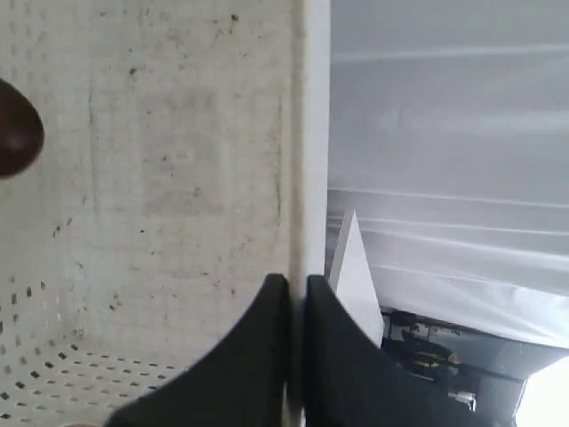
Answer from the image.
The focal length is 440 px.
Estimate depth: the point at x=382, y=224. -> ~128.3cm
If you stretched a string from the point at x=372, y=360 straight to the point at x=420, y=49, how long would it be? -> ~75.4cm
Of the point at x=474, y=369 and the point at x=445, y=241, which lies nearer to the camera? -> The point at x=445, y=241
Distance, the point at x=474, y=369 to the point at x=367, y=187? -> ~164.8cm
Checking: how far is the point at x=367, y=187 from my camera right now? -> ~114.3cm
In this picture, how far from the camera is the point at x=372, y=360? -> ~7.5cm
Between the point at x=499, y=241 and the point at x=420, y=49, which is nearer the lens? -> The point at x=420, y=49
